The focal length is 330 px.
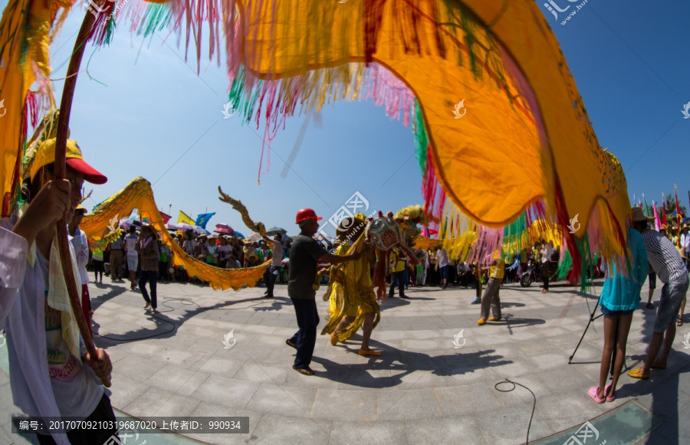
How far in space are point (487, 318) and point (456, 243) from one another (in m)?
3.78

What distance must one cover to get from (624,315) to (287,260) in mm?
7283

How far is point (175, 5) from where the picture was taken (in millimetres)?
1088

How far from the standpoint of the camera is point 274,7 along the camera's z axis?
3.86 ft

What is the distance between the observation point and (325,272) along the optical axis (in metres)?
4.60

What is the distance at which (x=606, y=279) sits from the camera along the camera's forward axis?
2492 millimetres

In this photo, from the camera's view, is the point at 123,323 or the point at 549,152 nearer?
the point at 549,152

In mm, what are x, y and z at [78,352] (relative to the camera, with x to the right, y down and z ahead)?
(-1124, 550, 1412)

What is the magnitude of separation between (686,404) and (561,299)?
524 cm

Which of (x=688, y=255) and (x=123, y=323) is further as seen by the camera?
(x=688, y=255)

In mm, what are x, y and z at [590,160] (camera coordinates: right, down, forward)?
(1137, -287, 1548)

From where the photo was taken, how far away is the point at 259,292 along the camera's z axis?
8.67 metres

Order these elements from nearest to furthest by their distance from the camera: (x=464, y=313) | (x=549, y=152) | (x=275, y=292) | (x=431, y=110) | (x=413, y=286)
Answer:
(x=549, y=152), (x=431, y=110), (x=464, y=313), (x=275, y=292), (x=413, y=286)

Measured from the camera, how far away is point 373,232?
147 inches

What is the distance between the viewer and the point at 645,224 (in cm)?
309

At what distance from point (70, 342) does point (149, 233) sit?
5239mm

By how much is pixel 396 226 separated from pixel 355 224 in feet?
2.49

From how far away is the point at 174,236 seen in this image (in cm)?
1081

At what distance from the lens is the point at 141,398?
281 cm

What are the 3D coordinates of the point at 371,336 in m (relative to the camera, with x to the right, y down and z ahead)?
(0.38, 1.63, 4.77)

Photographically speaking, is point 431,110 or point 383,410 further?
point 383,410

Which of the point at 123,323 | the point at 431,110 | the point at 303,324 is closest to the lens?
the point at 431,110

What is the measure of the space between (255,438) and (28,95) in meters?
2.33
